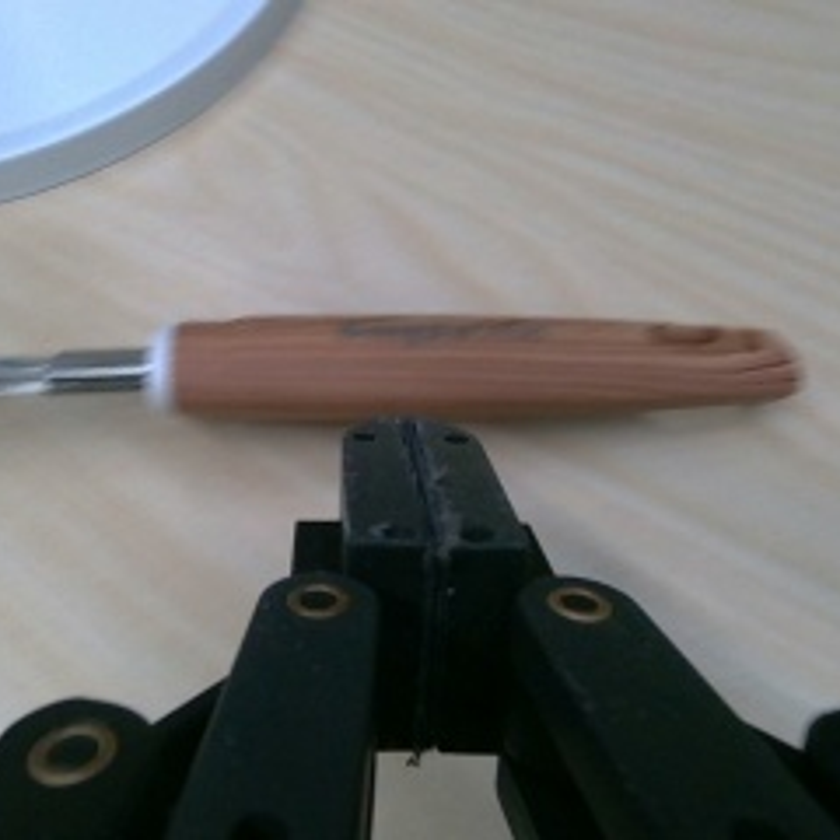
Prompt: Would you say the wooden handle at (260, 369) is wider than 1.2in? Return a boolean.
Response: False

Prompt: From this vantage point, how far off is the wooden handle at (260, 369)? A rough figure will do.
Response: Roughly 14cm.

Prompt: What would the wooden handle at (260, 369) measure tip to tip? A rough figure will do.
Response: Roughly 12cm.

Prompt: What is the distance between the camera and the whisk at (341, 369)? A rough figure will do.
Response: Roughly 14cm.

